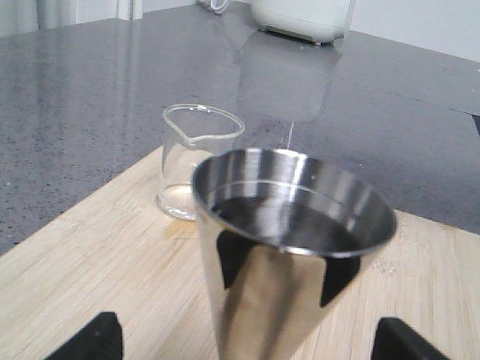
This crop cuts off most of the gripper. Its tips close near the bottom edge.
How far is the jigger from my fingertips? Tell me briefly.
1.2 inches.
